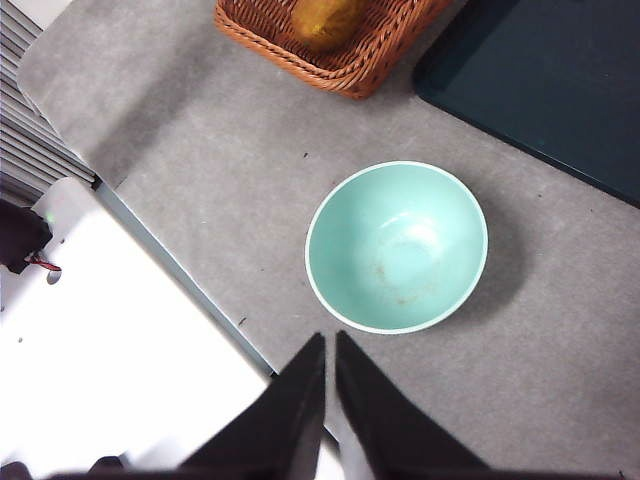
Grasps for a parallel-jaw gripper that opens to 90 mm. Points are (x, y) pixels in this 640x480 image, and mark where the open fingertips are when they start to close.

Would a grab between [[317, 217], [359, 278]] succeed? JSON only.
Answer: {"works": false, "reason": "slips"}

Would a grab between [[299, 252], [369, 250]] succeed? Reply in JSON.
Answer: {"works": true}

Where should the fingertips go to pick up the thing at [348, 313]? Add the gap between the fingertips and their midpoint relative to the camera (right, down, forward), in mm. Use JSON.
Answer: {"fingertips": [[314, 305], [371, 270]], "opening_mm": 49, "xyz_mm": [11, 36, 327]}

